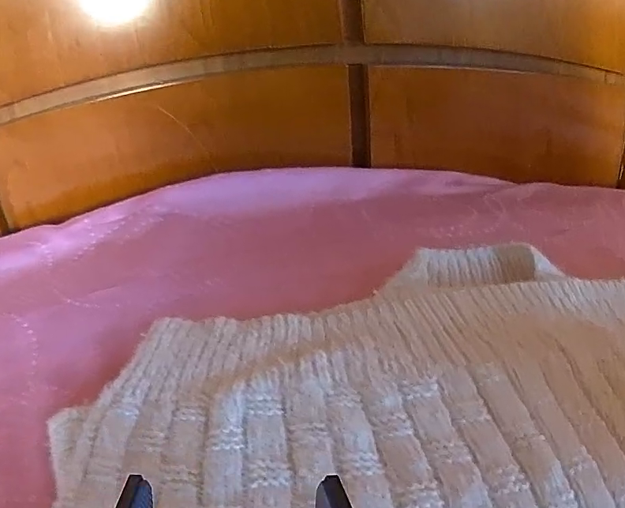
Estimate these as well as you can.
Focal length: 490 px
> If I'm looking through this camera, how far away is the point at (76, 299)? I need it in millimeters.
309 millimeters from the camera.
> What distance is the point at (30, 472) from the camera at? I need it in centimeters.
Around 19 centimeters.
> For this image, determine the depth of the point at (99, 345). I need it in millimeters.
Approximately 268 millimeters.
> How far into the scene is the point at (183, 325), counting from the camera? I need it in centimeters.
Somewhere near 25 centimeters.
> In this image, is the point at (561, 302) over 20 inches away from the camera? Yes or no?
no
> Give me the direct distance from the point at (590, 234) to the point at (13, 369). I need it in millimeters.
roughly 455 millimeters
